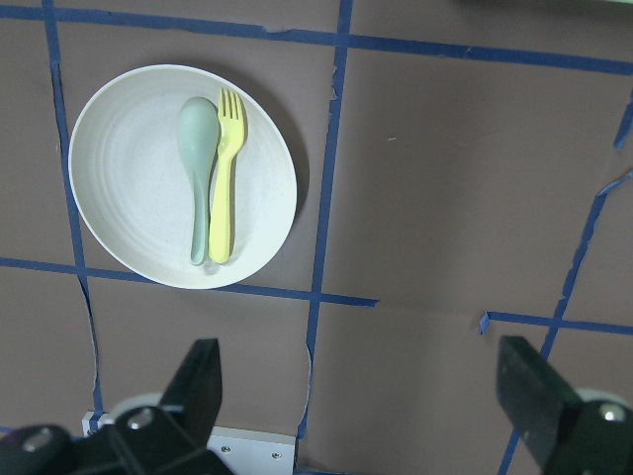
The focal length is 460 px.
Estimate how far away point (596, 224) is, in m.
0.413
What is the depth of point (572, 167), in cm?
39.5
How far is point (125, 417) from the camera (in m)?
0.098
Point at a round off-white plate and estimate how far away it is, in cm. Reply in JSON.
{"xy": [129, 199], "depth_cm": 42.7}
